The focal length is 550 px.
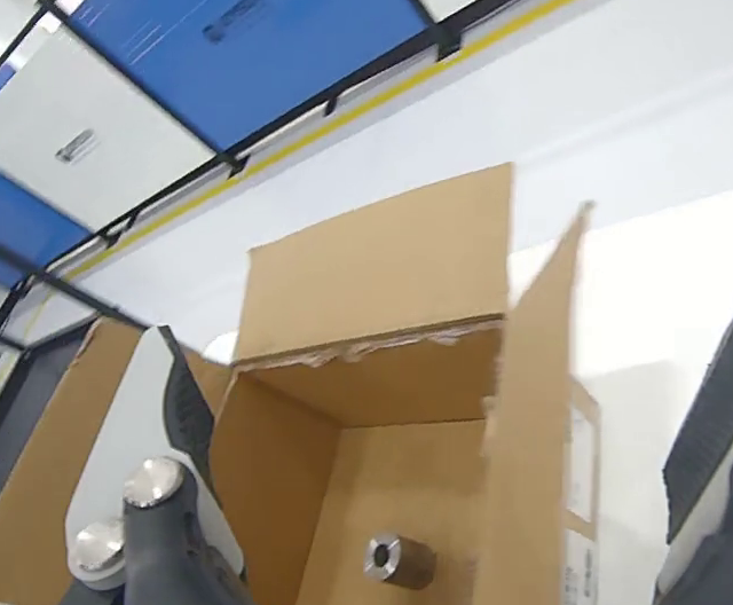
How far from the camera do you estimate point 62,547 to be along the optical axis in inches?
18.45

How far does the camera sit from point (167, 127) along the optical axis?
3148 millimetres

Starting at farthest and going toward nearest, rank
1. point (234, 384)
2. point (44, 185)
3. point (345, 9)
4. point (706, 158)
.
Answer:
point (44, 185)
point (345, 9)
point (706, 158)
point (234, 384)

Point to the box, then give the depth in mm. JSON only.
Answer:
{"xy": [376, 309], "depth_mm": 437}

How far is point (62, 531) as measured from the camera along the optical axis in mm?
464

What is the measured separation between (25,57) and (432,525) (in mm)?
3430

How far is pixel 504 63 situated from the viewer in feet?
6.858

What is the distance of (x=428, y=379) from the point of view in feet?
1.536

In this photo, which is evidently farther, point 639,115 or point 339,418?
point 639,115

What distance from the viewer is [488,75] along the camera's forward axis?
2.125m

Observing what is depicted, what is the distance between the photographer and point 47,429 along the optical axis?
49.0cm

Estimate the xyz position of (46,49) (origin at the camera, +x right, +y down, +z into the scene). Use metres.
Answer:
(-1.540, -1.192, 2.840)

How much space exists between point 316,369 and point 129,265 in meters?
3.370

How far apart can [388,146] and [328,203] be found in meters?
0.353

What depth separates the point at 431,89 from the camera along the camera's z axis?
2.350 meters

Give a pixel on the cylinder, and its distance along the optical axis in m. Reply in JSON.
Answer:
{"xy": [400, 563], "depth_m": 0.435}

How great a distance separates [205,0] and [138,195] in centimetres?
146.1

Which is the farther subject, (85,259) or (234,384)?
(85,259)

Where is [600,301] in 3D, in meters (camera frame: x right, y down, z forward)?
(0.211, 0.008, 0.485)
